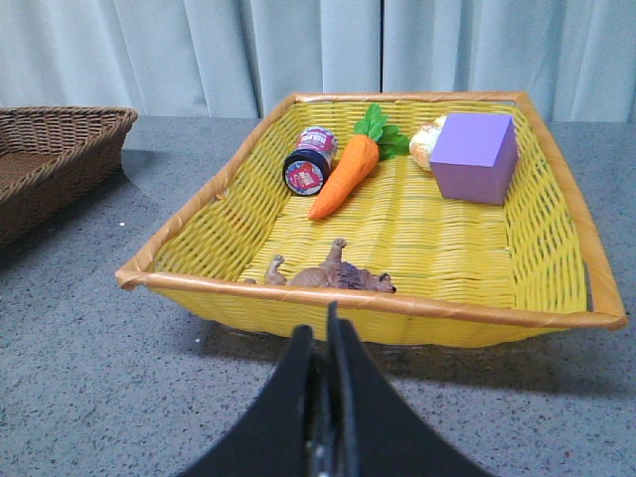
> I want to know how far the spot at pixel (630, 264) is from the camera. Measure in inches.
15.7
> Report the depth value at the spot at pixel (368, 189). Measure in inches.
20.7
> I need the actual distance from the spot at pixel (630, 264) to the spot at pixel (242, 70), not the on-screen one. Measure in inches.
22.3
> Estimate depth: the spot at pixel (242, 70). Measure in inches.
29.2
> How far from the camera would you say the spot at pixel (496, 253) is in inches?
16.1
